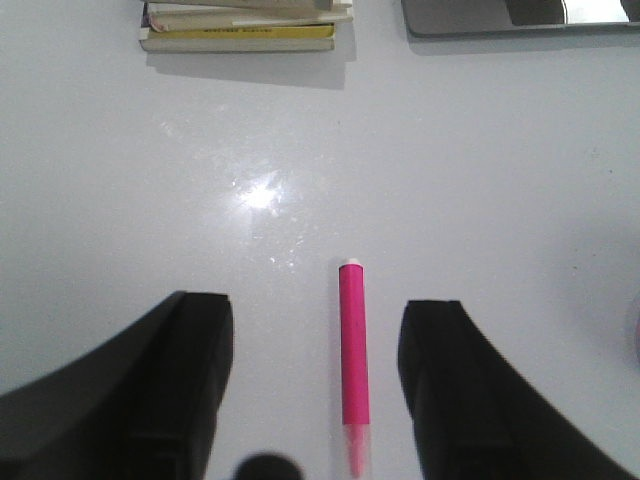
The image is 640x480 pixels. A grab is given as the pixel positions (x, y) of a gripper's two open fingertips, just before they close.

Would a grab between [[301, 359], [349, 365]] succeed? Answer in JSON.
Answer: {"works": false, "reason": "finger_hits_object"}

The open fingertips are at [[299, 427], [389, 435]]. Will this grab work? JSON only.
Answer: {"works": false, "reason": "off_balance"}

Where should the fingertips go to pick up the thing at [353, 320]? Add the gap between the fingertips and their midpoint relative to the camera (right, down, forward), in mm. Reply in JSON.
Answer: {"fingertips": [[322, 342], [384, 342]], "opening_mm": 37, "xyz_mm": [20, 75, 298]}

